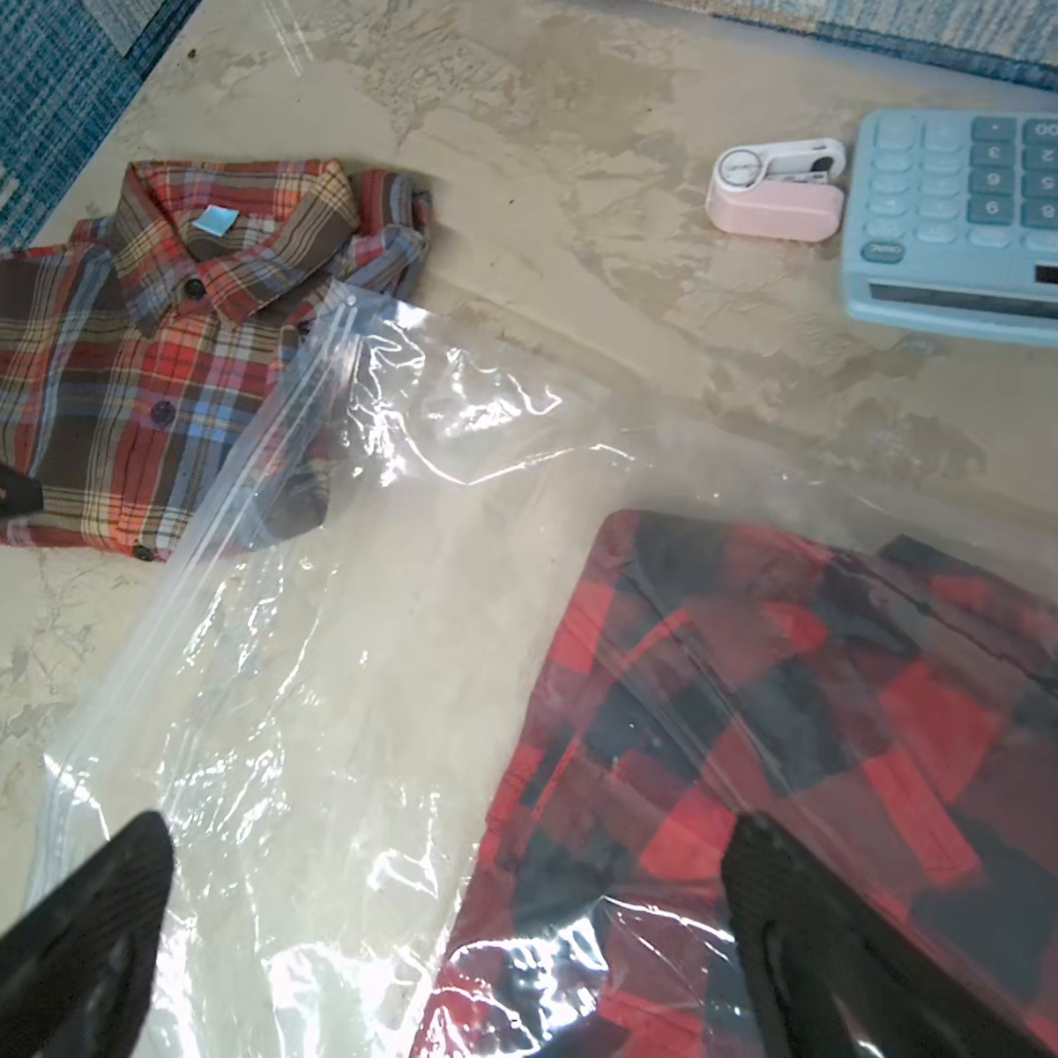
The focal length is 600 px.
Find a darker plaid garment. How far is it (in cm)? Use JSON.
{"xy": [779, 714], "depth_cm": 24.9}
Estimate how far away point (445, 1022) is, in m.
0.27
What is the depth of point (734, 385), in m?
0.32
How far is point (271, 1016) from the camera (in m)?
0.29
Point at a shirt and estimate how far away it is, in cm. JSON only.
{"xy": [145, 321], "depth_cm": 36.8}
